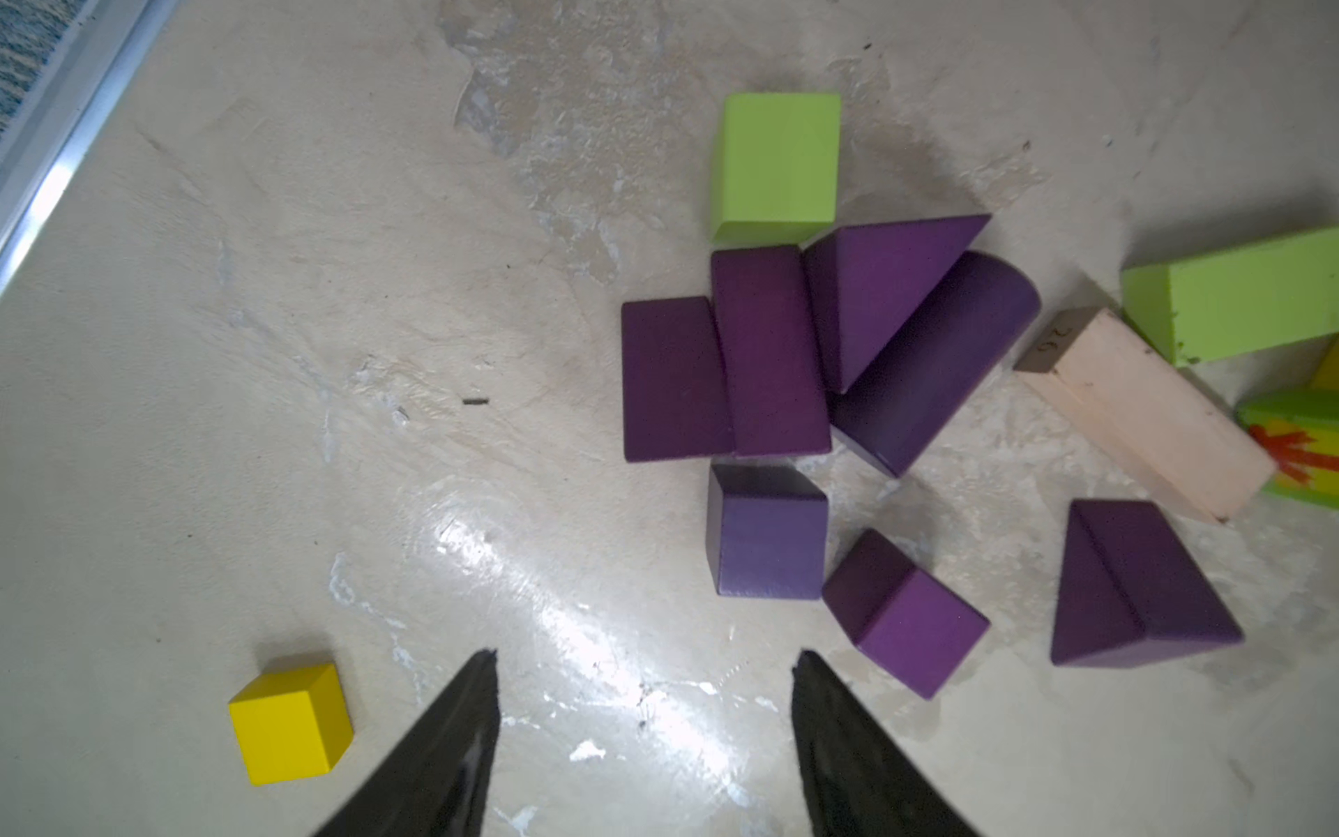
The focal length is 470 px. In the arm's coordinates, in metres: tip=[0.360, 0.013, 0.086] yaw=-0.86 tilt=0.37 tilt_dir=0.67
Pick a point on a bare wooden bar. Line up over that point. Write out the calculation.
Bare wooden bar: at (1144, 413)
Spot straight below the gripper: (644, 537)
Offset right in the image ~ 0.153 m
Offset up in the image ~ 0.043 m
Image right, in the arm's axes = (cos(yaw), sin(yaw)) = (cos(-0.86), sin(-0.86)) = (0.652, -0.758)
Image up, in the arm's axes = (-sin(yaw), cos(yaw)) = (0.758, 0.652)
Move = offset right * image right + offset up * image up = 0.153 * (0.652, -0.758) + 0.043 * (0.758, 0.652) = (0.132, -0.088) m
New position = tip + move = (0.360, 0.013) + (0.132, -0.088) = (0.492, -0.075) m
Length of the move = sqrt(0.132**2 + (-0.088)**2) = 0.159 m
Already lined up (within 0.02 m)? 0.159 >= 0.02, so no
